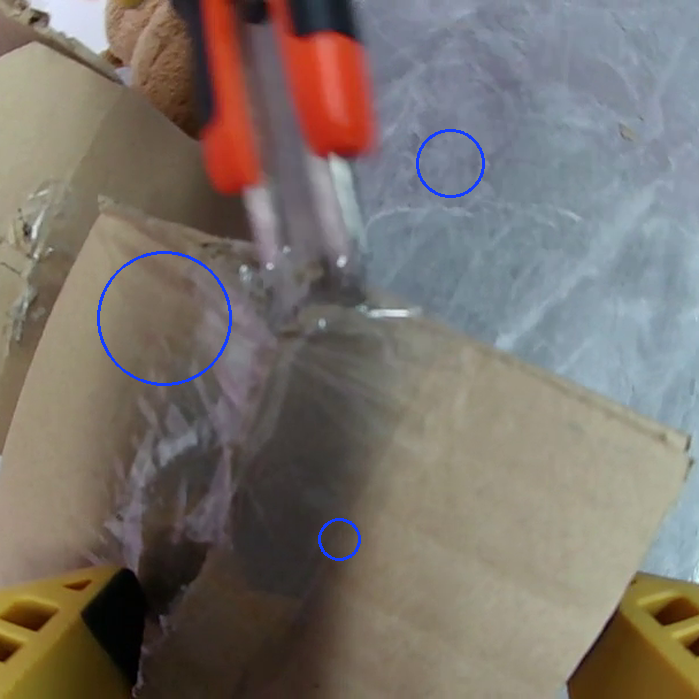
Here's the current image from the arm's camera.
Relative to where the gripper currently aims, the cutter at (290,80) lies 1 centimetre left and 9 centimetres up.
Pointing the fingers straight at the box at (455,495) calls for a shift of 1 centimetre right and 4 centimetres up.
